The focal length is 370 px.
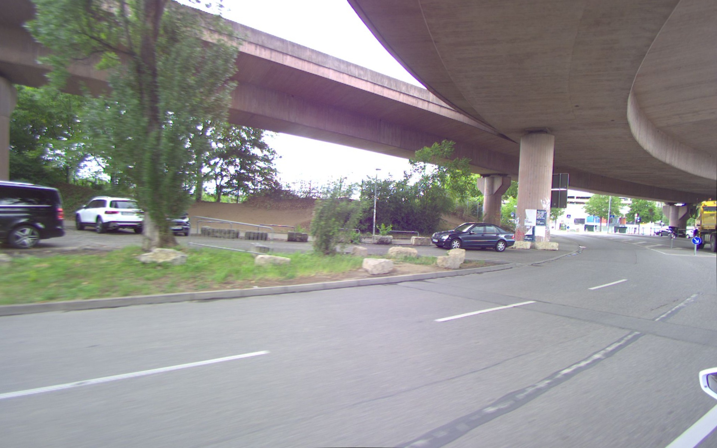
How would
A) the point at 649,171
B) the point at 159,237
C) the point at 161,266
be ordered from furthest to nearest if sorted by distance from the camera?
1. the point at 649,171
2. the point at 159,237
3. the point at 161,266

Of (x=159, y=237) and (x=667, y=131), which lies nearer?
(x=159, y=237)

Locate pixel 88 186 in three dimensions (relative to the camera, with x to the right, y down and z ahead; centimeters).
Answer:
(-2194, -307, 2960)

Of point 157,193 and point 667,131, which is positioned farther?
point 667,131

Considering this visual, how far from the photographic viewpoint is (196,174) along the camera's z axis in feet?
37.6

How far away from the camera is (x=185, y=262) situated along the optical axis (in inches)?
371

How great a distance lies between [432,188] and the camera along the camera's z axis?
27859 mm

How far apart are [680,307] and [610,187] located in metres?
51.0

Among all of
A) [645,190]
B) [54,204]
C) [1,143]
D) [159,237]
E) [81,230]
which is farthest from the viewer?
[645,190]

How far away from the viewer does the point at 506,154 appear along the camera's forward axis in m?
41.5

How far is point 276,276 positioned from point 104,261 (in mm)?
4156

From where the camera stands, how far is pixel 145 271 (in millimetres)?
8519

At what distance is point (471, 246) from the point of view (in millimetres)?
20046

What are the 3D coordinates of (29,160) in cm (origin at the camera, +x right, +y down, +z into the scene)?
(-2595, -499, 2877)

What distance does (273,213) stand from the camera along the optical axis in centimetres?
2717

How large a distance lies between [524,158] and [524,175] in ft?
3.43

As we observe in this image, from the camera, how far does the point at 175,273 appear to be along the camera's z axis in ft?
28.9

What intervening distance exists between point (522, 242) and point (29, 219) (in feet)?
73.9

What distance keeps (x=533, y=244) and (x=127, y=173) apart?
21372mm

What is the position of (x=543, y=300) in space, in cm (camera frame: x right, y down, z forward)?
(379, 148, 766)

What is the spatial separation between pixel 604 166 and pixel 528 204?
16138 millimetres

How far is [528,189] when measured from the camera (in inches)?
927
